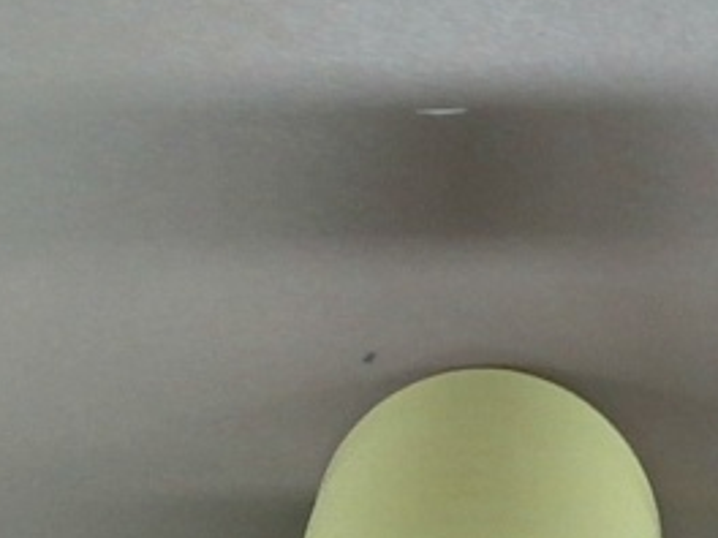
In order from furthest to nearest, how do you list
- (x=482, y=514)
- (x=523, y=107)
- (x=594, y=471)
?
(x=523, y=107), (x=594, y=471), (x=482, y=514)

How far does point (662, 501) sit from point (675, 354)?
31 mm

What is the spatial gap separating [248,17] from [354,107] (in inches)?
1.02

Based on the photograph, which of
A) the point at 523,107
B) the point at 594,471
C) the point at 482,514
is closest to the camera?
the point at 482,514

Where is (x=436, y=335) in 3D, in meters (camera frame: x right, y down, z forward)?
(0.016, 0.013, 0.211)

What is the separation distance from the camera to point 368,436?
19.8cm

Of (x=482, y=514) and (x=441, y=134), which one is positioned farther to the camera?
(x=441, y=134)

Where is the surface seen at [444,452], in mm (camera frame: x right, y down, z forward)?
(15, 31, 176)

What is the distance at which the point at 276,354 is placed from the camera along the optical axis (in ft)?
0.710

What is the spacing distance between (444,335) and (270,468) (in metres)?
0.046

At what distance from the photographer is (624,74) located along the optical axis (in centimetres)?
19.7

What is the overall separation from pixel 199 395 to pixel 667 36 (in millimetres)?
117

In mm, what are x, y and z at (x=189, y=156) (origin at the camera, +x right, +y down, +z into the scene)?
(-32, -22, 213)

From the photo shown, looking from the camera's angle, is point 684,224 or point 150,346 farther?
point 150,346

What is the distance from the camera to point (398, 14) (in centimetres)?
20.2

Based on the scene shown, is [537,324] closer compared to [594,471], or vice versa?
[594,471]

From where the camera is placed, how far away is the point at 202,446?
22.2 cm

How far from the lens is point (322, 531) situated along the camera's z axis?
17.2 centimetres

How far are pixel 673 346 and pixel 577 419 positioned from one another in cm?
2.6

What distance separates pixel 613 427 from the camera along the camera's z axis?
0.676 ft

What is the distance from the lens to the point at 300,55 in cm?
20.6

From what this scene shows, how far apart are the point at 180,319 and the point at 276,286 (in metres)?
0.020

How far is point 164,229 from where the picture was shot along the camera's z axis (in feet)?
0.709
